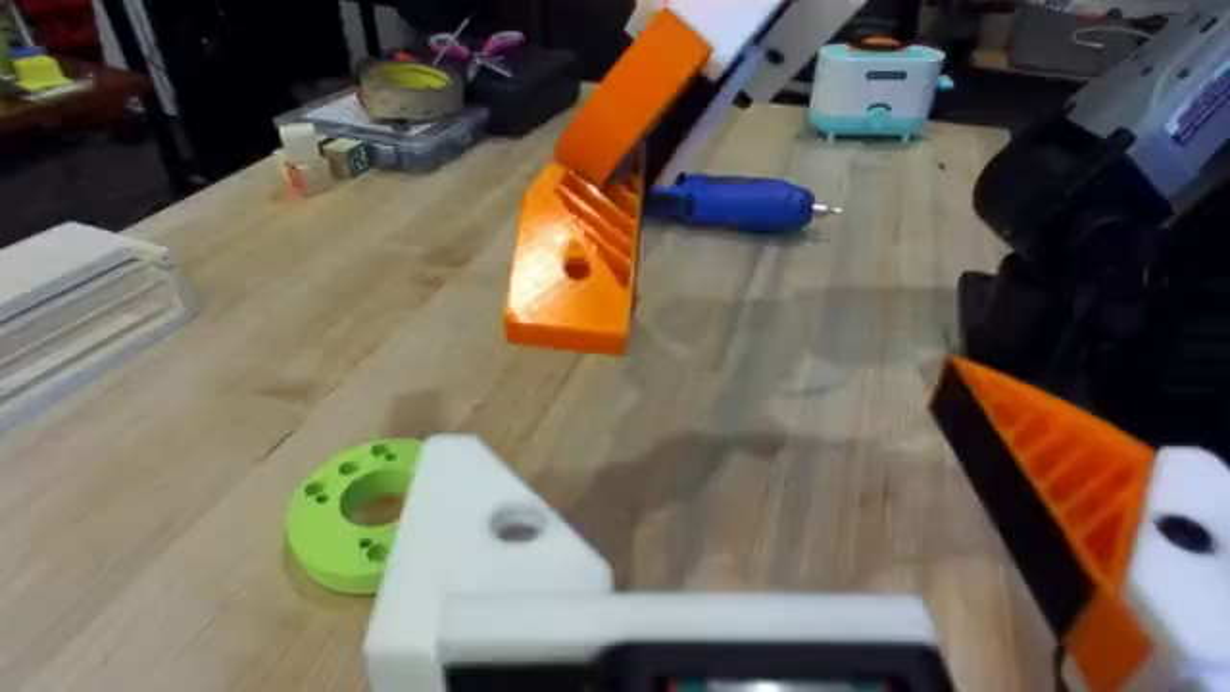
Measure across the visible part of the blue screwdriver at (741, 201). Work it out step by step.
Physical span ≈ 4.6 cm
Edges: (740, 230), (743, 177)
Span in pixels = √((743 − 740)² + (230 − 177)²) = 53 px
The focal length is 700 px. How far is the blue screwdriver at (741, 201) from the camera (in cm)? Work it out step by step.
Distance = focal length × physical span / span in pixels = 700 × 4.6 / 53 = 60.8 cm
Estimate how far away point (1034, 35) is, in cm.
164.9
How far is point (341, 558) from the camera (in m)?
0.322
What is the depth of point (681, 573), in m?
0.339
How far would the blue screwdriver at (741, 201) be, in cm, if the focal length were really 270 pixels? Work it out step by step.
Distance = focal length × physical span / span in pixels = 270 × 4.6 / 53 = 23.4 cm
